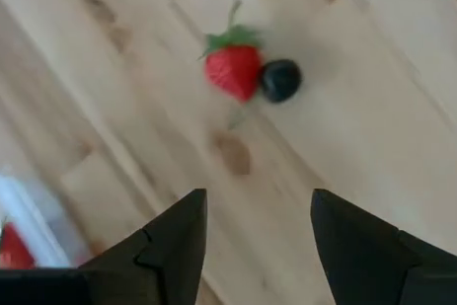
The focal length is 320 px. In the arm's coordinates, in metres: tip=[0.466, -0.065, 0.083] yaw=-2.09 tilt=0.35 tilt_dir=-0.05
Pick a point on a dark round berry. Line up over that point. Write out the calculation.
Dark round berry: at (280, 81)
Going straight down, the gripper lands at: (277, 173)
Offset right in the picture ≈ 0.003 m
Offset up in the picture ≈ 0.053 m
Picture right, in the arm's axes = (cos(yaw), sin(yaw)) = (cos(-2.09), sin(-2.09)) = (-0.496, -0.868)
Picture up, in the arm's axes = (-sin(yaw), cos(yaw)) = (0.868, -0.496)
Move = offset right * picture right + offset up * picture up = 0.003 * (-0.496, -0.868) + 0.053 * (0.868, -0.496) = (0.045, -0.029) m
Target = tip + move = (0.466, -0.065) + (0.045, -0.029) = (0.511, -0.094) m
Distance to move = sqrt(0.045^2 + (-0.029)^2) = 0.054 m
Already lined up (within 0.02 m)? 0.054 >= 0.02, so no
